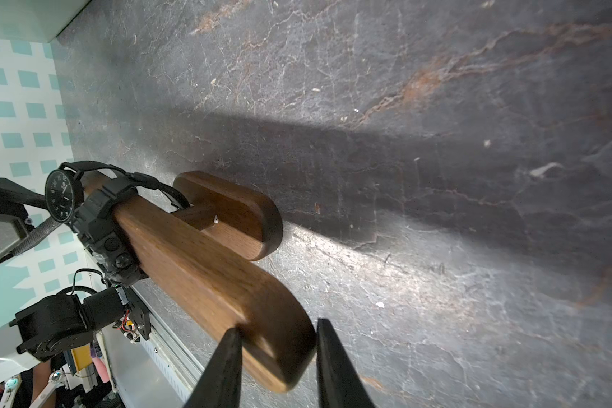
Looking through the camera, the chunky black watch at pixel (86,216) is about 15.5 cm away.
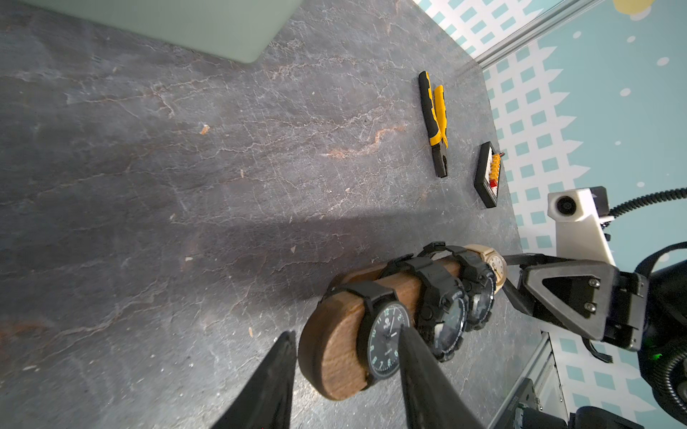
Looking through the camera, the wooden stand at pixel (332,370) is about 11.7 cm away.
